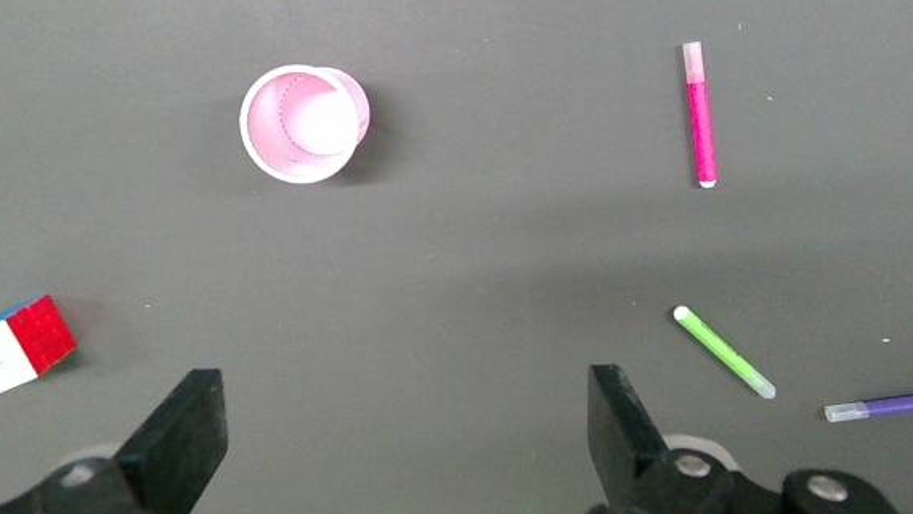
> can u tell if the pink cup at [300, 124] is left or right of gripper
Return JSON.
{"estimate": "left"}
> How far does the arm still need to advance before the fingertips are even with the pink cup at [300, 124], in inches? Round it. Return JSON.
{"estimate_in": 16}
